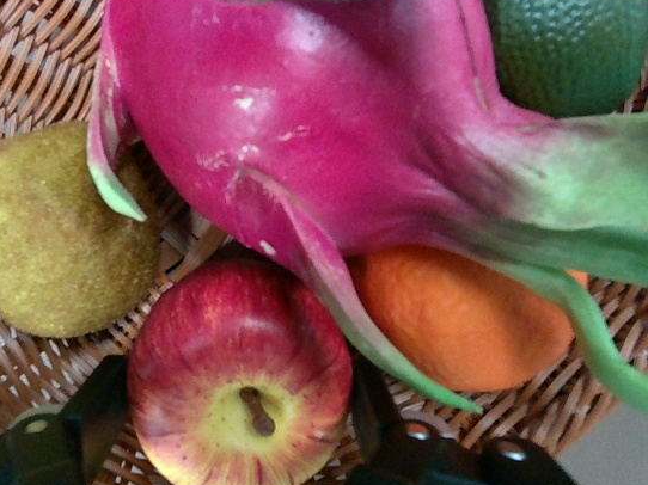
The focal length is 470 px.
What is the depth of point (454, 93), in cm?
9.6
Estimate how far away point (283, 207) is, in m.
0.10
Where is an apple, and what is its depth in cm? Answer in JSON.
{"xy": [239, 373], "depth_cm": 12.6}
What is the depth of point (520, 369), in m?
0.13
